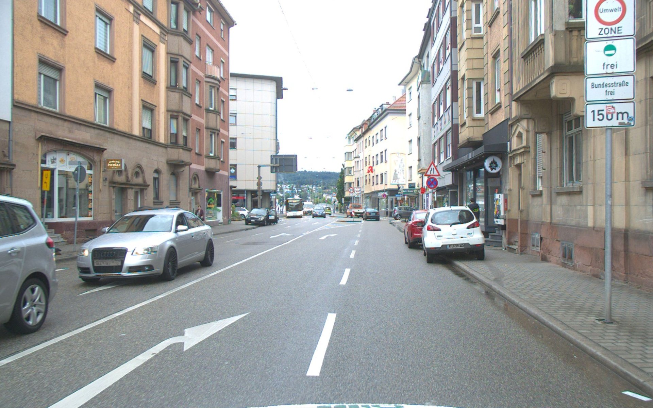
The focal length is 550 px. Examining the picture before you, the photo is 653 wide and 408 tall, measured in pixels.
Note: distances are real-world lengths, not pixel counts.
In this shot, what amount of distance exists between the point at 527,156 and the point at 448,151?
1579 cm

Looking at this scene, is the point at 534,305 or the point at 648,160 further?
the point at 648,160

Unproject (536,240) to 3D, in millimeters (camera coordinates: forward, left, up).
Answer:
(16208, -6043, -1112)

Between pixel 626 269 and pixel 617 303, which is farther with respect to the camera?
pixel 626 269

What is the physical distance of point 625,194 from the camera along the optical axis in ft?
34.4

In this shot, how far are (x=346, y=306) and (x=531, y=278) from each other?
4875mm

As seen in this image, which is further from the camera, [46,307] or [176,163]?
[176,163]

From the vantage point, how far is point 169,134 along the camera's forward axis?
32.7m

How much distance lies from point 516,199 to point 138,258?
41.8ft

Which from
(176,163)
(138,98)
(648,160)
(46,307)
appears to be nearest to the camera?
(46,307)

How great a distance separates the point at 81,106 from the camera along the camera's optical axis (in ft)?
75.3

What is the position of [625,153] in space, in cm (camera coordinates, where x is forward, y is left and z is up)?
(1045, -559, 86)

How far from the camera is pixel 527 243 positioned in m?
17.0

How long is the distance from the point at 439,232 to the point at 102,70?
1748cm

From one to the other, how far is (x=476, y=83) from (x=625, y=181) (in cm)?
1357

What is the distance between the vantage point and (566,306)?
8268 mm

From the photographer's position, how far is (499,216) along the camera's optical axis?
19272mm

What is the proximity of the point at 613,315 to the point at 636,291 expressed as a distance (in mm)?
2452

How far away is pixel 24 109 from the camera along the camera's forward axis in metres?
19.1

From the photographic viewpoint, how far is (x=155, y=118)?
30979 mm

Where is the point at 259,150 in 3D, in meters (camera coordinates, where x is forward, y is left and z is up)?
(72.48, 9.58, 6.32)

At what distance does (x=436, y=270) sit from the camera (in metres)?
13.9

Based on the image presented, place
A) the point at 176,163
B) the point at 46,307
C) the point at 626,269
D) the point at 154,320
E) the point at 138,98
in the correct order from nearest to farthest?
1. the point at 46,307
2. the point at 154,320
3. the point at 626,269
4. the point at 138,98
5. the point at 176,163
